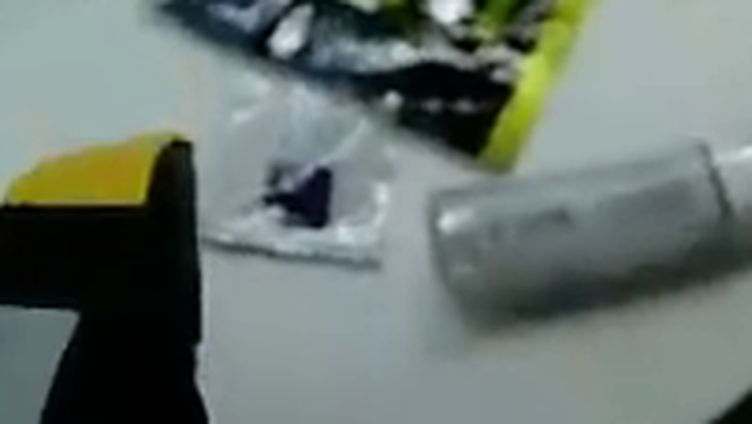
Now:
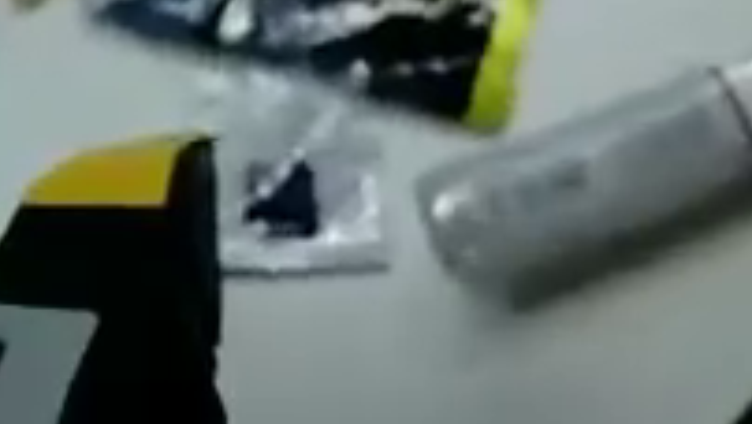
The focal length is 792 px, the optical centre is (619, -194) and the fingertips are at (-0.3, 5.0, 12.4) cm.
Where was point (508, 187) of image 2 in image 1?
[507, 218]
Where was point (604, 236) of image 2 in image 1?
[587, 273]
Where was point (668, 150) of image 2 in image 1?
[651, 210]
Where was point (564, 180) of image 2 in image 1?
[557, 220]
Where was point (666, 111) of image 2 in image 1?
[656, 177]
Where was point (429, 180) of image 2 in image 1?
[439, 200]
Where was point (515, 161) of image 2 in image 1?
[517, 198]
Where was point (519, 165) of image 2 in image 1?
[520, 201]
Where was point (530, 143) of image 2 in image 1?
[533, 184]
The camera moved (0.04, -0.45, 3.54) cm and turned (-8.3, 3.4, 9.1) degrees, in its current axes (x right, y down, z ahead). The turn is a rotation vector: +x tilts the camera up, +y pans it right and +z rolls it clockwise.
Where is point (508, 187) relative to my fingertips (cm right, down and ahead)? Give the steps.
Match in image 1: (507, 218)
Lens distortion: too large to triangulate
Depth by eye ≈ 17.0 cm
Right of the camera ≈ -2.6 cm
Down from the camera ≈ 9.0 cm
From the fingertips = (right, down, depth) - fingertips = (-2.6, 9.0, 17.0) - (-0.3, 5.0, 12.4) = (-2.3, 4.0, 4.6) cm
Between the fingers? no
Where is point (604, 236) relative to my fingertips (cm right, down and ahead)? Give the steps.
Match in image 1: (587, 273)
Lens distortion: too large to triangulate
Depth by eye ≈ 17.3 cm
Right of the camera ≈ -0.4 cm
Down from the camera ≈ 10.5 cm
From the fingertips = (right, down, depth) - fingertips = (-0.4, 10.5, 17.3) - (-0.3, 5.0, 12.4) = (-0.1, 5.5, 4.9) cm
Between the fingers? no
